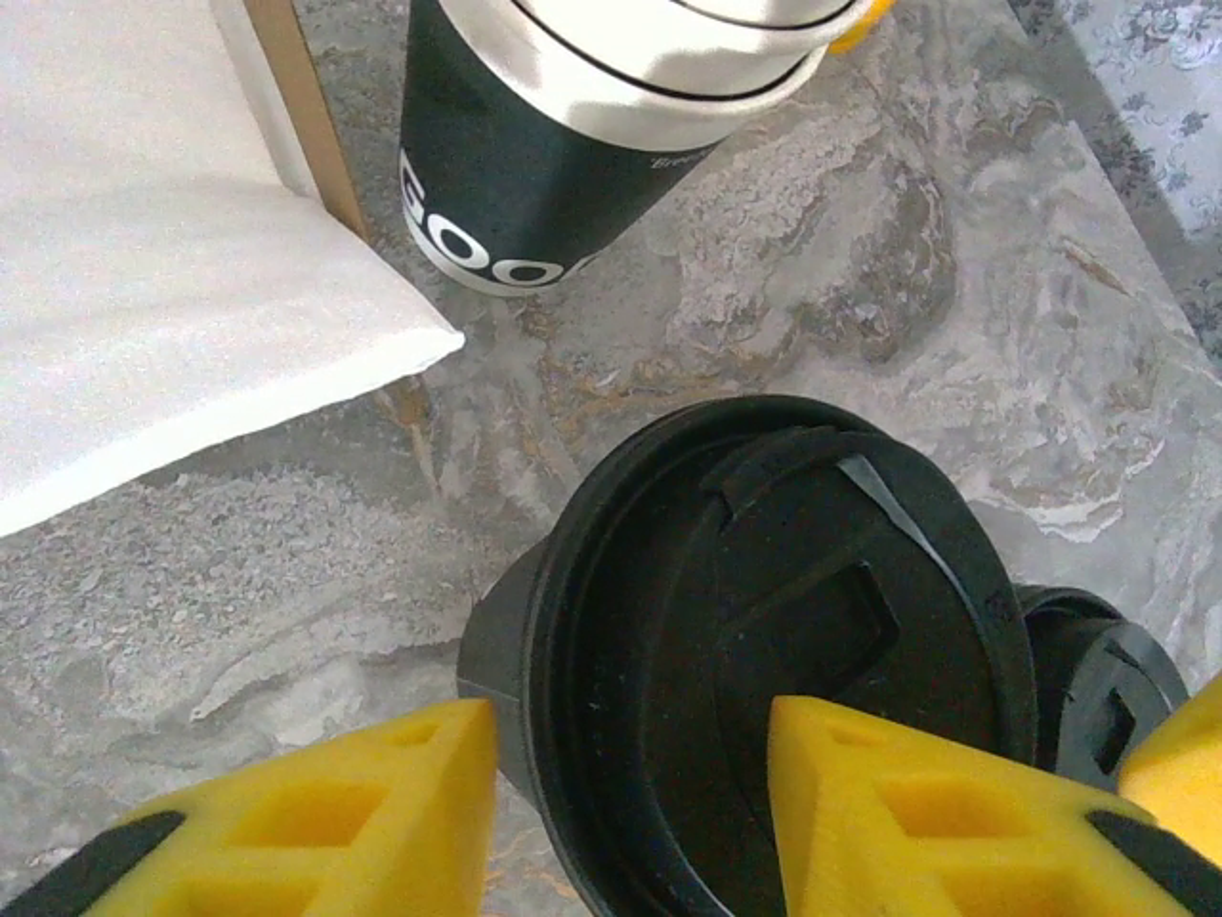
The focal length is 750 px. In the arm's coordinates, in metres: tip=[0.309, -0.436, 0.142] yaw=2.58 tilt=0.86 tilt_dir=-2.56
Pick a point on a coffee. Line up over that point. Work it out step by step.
Coffee: at (783, 631)
Going straight down, the gripper lands at: (630, 741)
Offset right in the image ≈ 0.021 m
Offset up in the image ≈ 0.013 m
Image right, in the arm's axes = (cos(yaw), sin(yaw)) = (cos(2.58), sin(2.58)) = (-0.846, 0.533)
Image up, in the arm's axes = (-sin(yaw), cos(yaw)) = (-0.533, -0.846)
Move = offset right × image right + offset up × image up = 0.021 × (-0.846, 0.533) + 0.013 × (-0.533, -0.846) = (-0.025, 0.000) m
Target = tip + move = (0.309, -0.436) + (-0.025, 0.000) = (0.284, -0.436) m
Distance to move = √((-0.025)² + 0.000²) = 0.025 m
Lined up already (within 0.02 m)? 0.025 ≥ 0.02, so no
